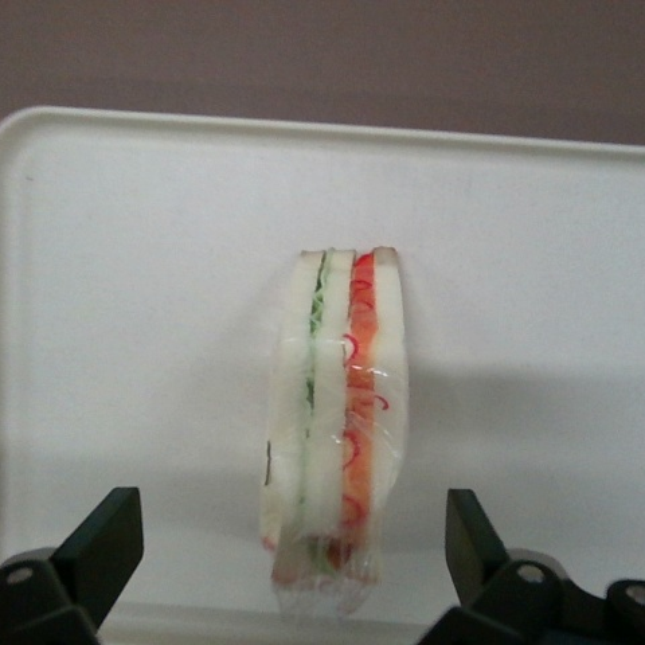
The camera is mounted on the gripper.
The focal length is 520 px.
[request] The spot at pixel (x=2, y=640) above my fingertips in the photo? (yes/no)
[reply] no
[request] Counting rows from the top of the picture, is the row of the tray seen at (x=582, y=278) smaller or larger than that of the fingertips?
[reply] smaller
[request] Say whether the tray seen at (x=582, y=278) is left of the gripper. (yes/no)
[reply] no
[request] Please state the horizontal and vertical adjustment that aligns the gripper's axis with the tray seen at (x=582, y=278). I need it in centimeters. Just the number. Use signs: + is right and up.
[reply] 13.2, 6.1
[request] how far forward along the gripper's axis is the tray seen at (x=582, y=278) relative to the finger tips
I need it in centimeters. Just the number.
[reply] 10.1
